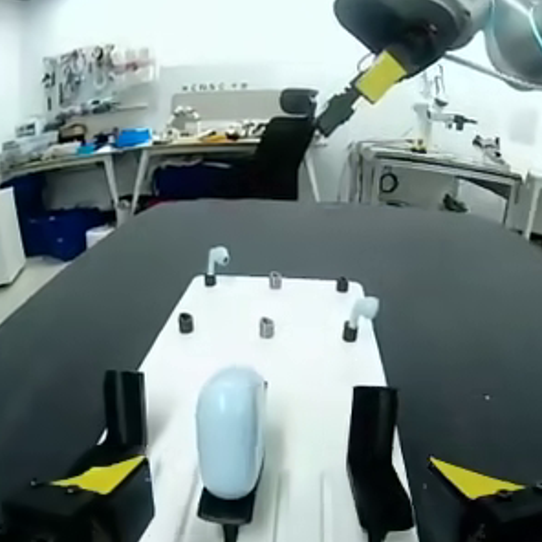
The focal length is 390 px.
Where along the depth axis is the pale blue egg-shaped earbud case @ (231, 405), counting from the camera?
approx. 13.6 centimeters
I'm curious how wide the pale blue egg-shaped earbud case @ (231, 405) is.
approx. 2.4 centimeters
